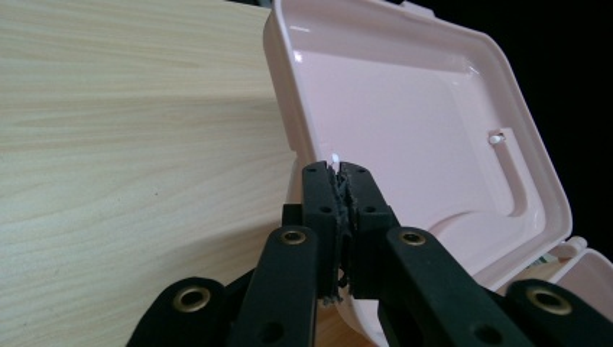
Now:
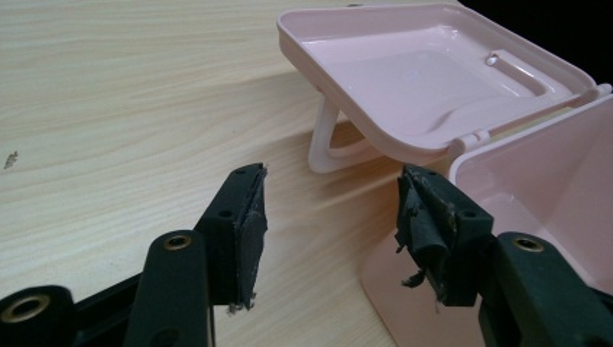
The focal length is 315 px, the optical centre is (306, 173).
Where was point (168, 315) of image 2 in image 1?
on the gripper
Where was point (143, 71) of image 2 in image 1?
[47, 87]
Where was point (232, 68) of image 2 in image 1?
[174, 102]
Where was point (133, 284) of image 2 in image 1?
on the gripper
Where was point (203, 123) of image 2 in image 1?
[116, 177]
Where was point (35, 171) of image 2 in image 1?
out of view
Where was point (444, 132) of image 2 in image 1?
hidden
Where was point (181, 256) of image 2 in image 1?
on the gripper
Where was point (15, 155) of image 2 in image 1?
out of view
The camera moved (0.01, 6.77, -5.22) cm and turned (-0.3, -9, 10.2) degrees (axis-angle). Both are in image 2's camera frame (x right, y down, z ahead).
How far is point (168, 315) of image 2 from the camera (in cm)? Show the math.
Match in image 1: it moves with the camera, so can't triangulate
Depth by eye ≈ 5.0 cm
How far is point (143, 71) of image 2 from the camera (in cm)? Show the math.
Match in image 1: (47, 87)
Lens distortion: small
With the camera's turn undone = (47, 87) rotated by (0.3, 9, -10.2) degrees = (111, 133)
Shift in y = 133 - 71 = 62 px
Pixels from centre = 133 - 173 = -40 px
Depth = (focal length * move down - pixels from centre * move ahead) / shift = (315 * 6.77 - (-40) * (-5.22)) / 62 = (2132.55 - 208.8) / 62 = 1923.75 / 62 = 31.0 cm
